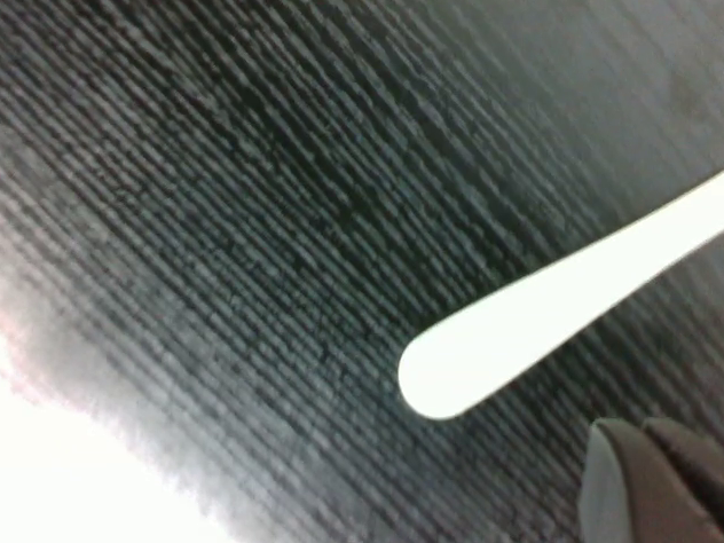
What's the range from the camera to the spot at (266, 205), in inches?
~7.4 in
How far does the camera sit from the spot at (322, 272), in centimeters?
~18.8 cm
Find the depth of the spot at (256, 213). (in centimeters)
~18.7 cm
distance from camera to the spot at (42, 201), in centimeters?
~18.7 cm
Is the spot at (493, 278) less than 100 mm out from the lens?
No
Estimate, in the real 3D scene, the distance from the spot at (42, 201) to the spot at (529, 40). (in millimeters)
~135 mm
